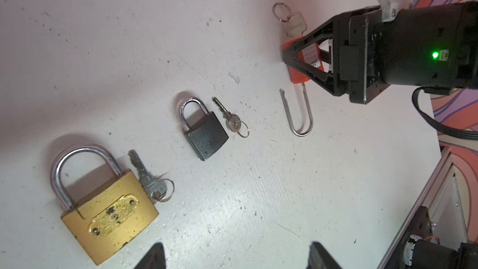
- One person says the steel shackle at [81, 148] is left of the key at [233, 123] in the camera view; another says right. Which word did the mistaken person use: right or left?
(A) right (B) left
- A
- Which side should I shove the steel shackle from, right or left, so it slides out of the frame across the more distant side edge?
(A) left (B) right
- A
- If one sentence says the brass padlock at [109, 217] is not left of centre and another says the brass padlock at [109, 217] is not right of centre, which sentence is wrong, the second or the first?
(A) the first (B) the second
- A
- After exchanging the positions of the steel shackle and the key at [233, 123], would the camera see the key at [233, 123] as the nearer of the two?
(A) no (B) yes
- B
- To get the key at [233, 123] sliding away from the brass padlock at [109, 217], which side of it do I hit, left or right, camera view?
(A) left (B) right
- A
